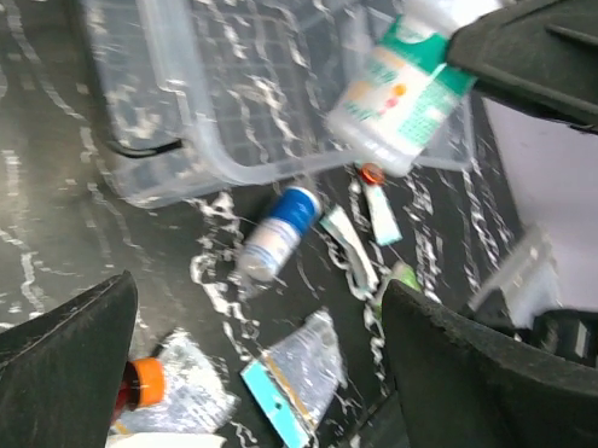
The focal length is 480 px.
Does the camera see the spot at pixel (x=435, y=188) from a shorter distance than the spot at pixel (x=193, y=238)?
Answer:
no
When you look at this photo, can you tell me which of the two, the spot at pixel (x=451, y=332) or the spot at pixel (x=210, y=63), is positioned farther away from the camera that took it?
Answer:
the spot at pixel (x=210, y=63)
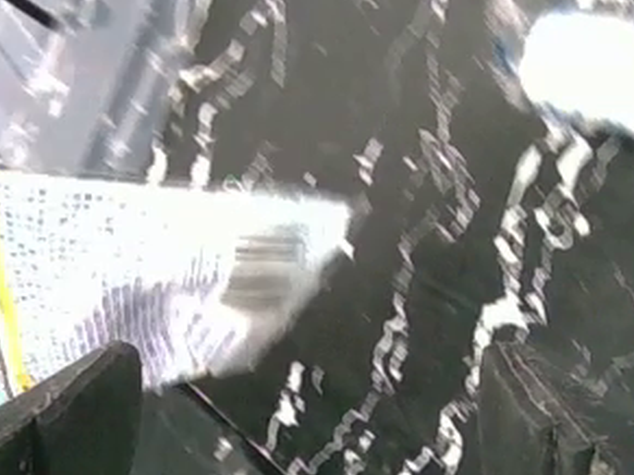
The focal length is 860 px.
Does the camera see the spot at pixel (x=317, y=297) from a shorter distance than the spot at pixel (x=478, y=94)?
Answer:
no
When you look at this photo, can you tell me which of the two, the spot at pixel (x=456, y=203) or the spot at pixel (x=83, y=345), is positioned farther away from the camera that took it?
Answer:
the spot at pixel (x=456, y=203)
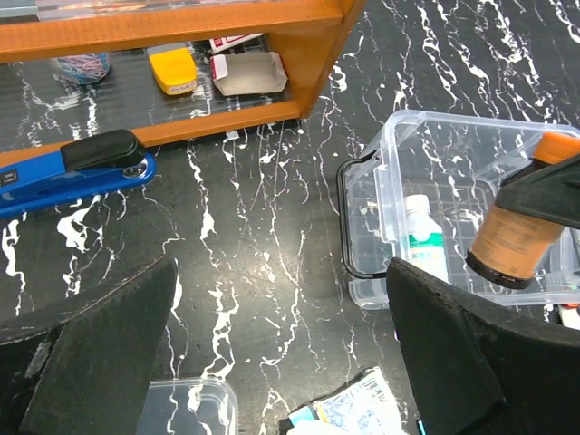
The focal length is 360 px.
Does the camera see the spot at pixel (x=371, y=46) from a shorter distance than the spot at pixel (x=157, y=263)?
Answer:
no
When you look at this photo, can you tell me which of the two, the spot at pixel (x=129, y=232) or the spot at pixel (x=270, y=84), is positioned farther away from the camera that took it?
Answer:
the spot at pixel (x=270, y=84)
